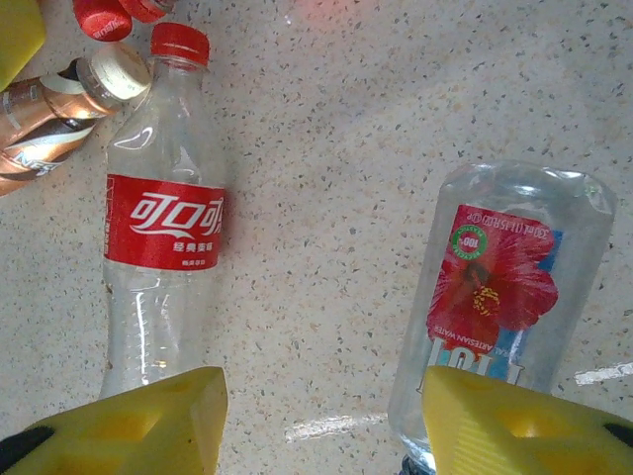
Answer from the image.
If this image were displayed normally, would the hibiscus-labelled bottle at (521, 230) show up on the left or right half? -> right
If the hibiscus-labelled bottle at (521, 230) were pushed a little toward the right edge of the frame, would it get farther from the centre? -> yes
